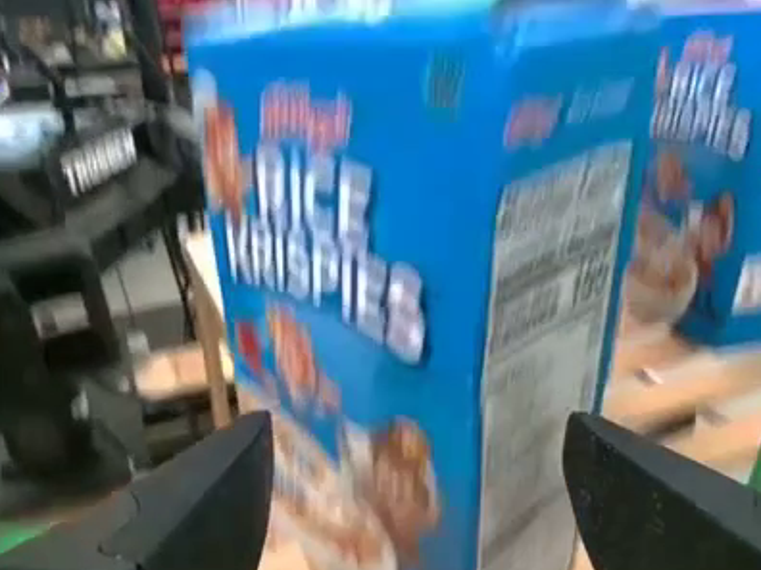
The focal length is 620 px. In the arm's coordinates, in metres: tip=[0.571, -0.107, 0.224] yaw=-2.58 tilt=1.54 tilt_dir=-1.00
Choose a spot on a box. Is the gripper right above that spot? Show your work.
Box: pixel (427, 127)
Where the gripper would land: (425, 439)
Error right in the picture ~ 0.001 m
Error up in the picture ~ -0.003 m
Picture right, in the arm's axes = (cos(yaw), sin(yaw)) = (cos(-2.58), sin(-2.58)) = (-0.846, -0.533)
Picture up, in the arm's axes = (-sin(yaw), cos(yaw)) = (0.533, -0.846)
Move = error right * picture right + error up * picture up = 0.001 * (-0.846, -0.533) + (-0.003) * (0.533, -0.846) = (-0.002, 0.002) m
Goal = tip + move = (0.571, -0.107) + (-0.002, 0.002) = (0.569, -0.105) m
Length of the move = sqrt((-0.002)**2 + 0.002**2) = 0.003 m
Lined up (within 0.02 m)? 0.003 < 0.02, so yes
